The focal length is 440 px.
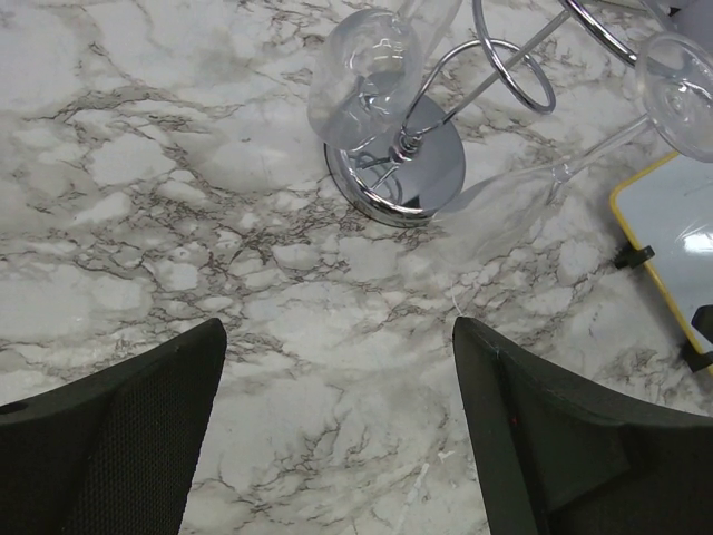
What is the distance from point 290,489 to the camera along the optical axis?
0.323m

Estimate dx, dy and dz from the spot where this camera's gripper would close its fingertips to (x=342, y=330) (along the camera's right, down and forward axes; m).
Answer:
(-0.008, 0.029, 0.219)

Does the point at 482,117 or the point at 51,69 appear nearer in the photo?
the point at 51,69

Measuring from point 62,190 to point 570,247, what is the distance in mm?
494

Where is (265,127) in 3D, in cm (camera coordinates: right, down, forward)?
(-8.3, -12.7, 38.1)

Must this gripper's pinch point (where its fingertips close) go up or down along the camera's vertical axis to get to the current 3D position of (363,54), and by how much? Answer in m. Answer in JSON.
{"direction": "up", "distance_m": 0.150}

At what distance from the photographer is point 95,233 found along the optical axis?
0.309 meters

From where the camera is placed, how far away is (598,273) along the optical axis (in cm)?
50.9

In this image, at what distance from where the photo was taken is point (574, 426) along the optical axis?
0.223 feet

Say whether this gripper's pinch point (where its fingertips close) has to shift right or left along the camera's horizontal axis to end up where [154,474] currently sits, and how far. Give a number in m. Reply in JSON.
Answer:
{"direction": "left", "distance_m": 0.038}

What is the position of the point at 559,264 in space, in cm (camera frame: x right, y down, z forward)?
(22.3, -1.0, 48.6)

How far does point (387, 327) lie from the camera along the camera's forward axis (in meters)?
0.385

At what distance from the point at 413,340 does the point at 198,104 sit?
0.896 ft

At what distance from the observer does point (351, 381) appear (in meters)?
0.360

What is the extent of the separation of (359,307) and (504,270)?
0.171 metres

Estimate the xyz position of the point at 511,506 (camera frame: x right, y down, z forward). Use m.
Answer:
(0.033, 0.051, 0.095)

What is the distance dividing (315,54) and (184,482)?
406 millimetres

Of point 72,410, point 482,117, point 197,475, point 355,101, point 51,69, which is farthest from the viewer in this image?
point 482,117

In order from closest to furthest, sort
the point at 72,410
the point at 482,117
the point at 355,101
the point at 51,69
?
the point at 72,410 → the point at 355,101 → the point at 51,69 → the point at 482,117

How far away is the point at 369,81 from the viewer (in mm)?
269

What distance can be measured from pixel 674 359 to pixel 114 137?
0.641m

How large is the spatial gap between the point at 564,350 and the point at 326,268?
0.274 meters

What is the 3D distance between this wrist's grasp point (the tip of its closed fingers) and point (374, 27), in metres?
0.197

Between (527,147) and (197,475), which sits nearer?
(197,475)

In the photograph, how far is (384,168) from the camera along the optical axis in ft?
1.297

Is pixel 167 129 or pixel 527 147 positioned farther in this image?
pixel 527 147

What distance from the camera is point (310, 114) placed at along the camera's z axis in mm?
314
